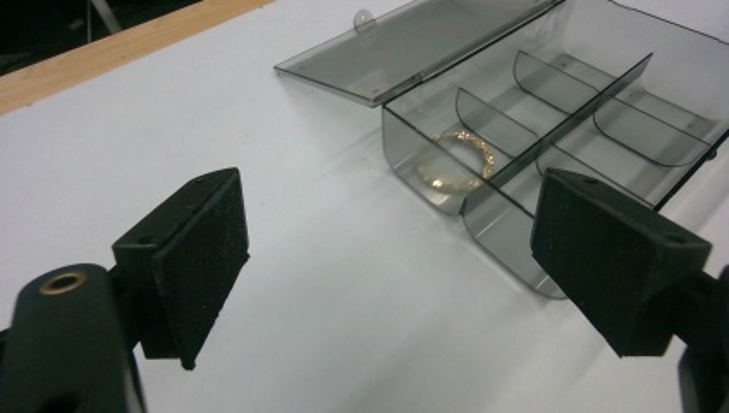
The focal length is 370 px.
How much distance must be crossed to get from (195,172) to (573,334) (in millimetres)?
225

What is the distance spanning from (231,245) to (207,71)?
25.7cm

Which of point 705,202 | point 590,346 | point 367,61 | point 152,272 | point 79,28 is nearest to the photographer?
point 152,272

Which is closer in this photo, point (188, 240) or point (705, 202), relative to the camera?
point (188, 240)

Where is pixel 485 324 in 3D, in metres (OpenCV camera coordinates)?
(0.055, 0.054, 0.169)

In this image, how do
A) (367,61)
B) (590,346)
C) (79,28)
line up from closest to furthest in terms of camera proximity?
(590,346) → (367,61) → (79,28)

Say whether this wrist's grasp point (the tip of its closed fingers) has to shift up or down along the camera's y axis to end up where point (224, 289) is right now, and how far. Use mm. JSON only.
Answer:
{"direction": "down", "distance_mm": 25}

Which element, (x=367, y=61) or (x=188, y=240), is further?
(x=367, y=61)

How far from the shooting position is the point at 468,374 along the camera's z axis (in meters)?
0.158

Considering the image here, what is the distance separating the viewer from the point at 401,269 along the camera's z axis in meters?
0.188

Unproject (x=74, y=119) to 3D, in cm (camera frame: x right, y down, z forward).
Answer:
(-21.5, -6.5, 27.4)

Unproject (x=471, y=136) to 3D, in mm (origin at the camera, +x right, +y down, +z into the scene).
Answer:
(67, -44, 233)

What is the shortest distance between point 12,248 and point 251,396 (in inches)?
6.63

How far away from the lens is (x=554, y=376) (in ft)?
0.510

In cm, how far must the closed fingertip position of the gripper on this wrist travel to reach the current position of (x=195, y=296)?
5.6

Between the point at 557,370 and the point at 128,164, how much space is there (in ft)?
0.885

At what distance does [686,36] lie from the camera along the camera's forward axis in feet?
0.730

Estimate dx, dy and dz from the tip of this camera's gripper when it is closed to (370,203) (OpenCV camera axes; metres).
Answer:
(-0.001, 0.003, 0.105)

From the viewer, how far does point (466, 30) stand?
0.312m

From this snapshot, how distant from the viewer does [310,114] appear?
261mm

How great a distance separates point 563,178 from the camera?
90 millimetres

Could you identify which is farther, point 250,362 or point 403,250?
point 403,250

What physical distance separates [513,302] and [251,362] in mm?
123

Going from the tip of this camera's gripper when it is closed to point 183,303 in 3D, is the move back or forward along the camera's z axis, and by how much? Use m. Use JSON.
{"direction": "back", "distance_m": 0.035}

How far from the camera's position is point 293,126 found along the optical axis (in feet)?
0.836

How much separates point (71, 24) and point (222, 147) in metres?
1.683

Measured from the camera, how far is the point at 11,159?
253mm
